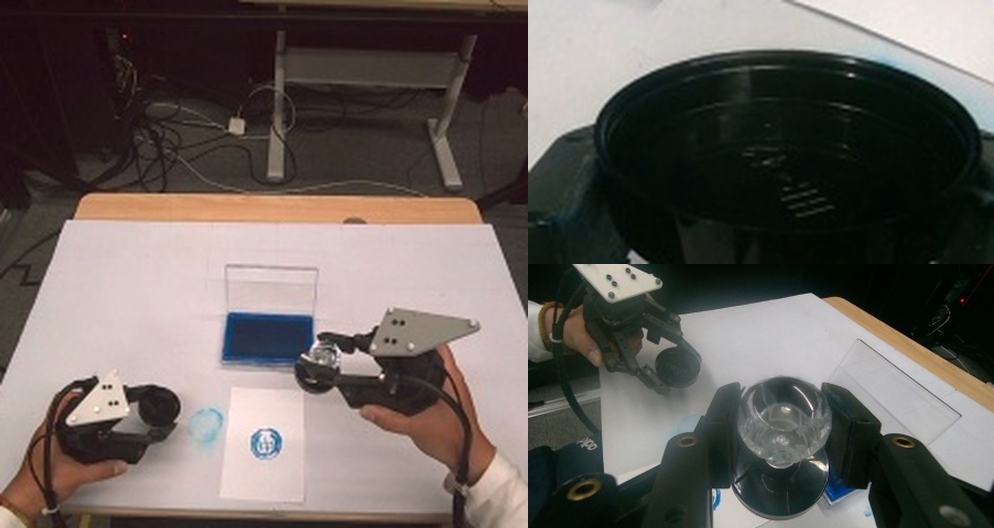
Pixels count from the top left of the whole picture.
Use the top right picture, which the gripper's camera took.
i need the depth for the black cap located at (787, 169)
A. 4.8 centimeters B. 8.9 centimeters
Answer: B
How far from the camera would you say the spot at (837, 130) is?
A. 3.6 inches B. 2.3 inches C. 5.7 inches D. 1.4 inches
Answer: A
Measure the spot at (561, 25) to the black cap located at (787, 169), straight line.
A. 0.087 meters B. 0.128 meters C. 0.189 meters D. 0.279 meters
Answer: B
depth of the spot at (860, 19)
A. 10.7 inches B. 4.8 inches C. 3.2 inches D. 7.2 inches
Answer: D
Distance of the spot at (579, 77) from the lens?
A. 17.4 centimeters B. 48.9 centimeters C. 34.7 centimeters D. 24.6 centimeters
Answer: A
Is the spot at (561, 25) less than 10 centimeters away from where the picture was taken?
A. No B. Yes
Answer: A
